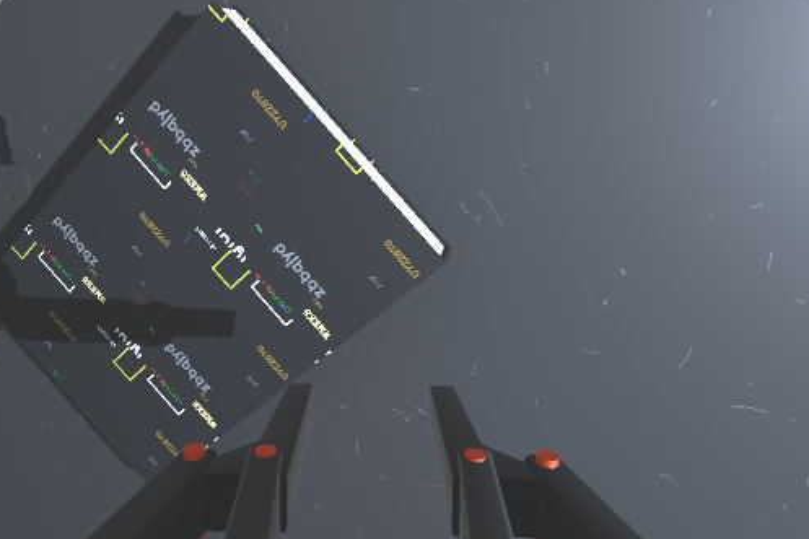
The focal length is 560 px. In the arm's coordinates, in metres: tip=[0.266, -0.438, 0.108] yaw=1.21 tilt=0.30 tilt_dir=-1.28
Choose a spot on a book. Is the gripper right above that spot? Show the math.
Book: pixel (209, 248)
Spot straight below the gripper: (424, 280)
Offset right in the picture: about -0.097 m
Offset up in the picture: about 0.013 m
Picture right, in the arm's axes = (cos(yaw), sin(yaw)) = (cos(1.21), sin(1.21)) = (0.353, 0.936)
Picture up, in the arm's axes = (-sin(yaw), cos(yaw)) = (-0.936, 0.353)
Move = offset right * picture right + offset up * picture up = -0.097 * (0.353, 0.936) + 0.013 * (-0.936, 0.353) = (-0.046, -0.086) m
New position = tip + move = (0.266, -0.438) + (-0.046, -0.086) = (0.220, -0.524) m
Length of the move = sqrt((-0.046)^2 + (-0.086)^2) = 0.098 m
Lined up (within 0.02 m)? 0.098 >= 0.02, so no
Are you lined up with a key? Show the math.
Key: pixel (10, 173)
Spot straight below the gripper: (424, 280)
Offset right in the picture: about -0.222 m
Offset up in the picture: about 0.037 m
Picture right, in the arm's axes = (cos(yaw), sin(yaw)) = (cos(1.21), sin(1.21)) = (0.353, 0.936)
Picture up, in the arm's axes = (-sin(yaw), cos(yaw)) = (-0.936, 0.353)
Move = offset right * picture right + offset up * picture up = -0.222 * (0.353, 0.936) + 0.037 * (-0.936, 0.353) = (-0.113, -0.195) m
New position = tip + move = (0.266, -0.438) + (-0.113, -0.195) = (0.153, -0.633) m
Length of the move = sqrt((-0.113)^2 + (-0.195)^2) = 0.225 m
Lined up (within 0.02 m)? 0.225 >= 0.02, so no
